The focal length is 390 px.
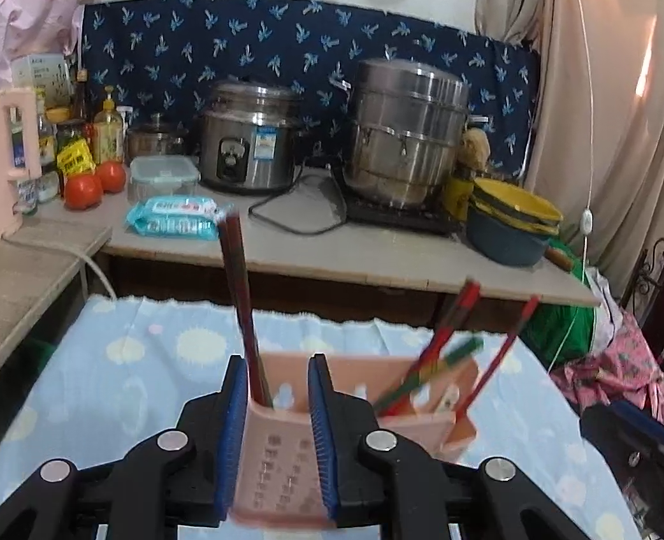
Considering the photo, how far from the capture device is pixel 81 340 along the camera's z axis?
39.6 cm

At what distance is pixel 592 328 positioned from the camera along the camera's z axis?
0.913 metres

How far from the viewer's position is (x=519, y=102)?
3.445ft

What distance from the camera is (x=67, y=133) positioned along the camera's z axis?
76.4 cm

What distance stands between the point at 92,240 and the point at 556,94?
1.273 metres

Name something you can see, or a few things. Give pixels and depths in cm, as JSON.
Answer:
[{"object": "rice cooker", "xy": [251, 136], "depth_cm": 82.6}, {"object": "blue dotted cloth", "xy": [122, 385], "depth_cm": 35.7}, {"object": "counter", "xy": [339, 258], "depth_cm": 70.1}, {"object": "pink utensil holder", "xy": [282, 455], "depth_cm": 23.0}, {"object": "steel steamer pot", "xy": [406, 129], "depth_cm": 78.6}]

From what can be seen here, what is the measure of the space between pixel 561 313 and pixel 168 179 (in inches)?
40.65

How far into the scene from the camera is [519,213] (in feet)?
2.493

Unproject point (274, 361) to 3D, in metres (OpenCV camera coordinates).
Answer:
(-0.039, 0.063, 0.262)

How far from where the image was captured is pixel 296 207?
0.896 metres

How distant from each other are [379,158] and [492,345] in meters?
0.459

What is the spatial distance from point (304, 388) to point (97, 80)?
118.4cm

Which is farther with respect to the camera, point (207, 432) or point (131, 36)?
point (131, 36)

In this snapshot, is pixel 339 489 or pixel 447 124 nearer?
pixel 339 489

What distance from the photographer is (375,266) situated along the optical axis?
0.700 m

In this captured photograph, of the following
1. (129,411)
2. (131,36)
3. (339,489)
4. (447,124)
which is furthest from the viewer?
(131,36)

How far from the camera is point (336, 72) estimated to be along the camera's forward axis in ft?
3.401

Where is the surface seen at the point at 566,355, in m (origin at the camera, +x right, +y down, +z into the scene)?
(0.662, 0.235, 0.937)
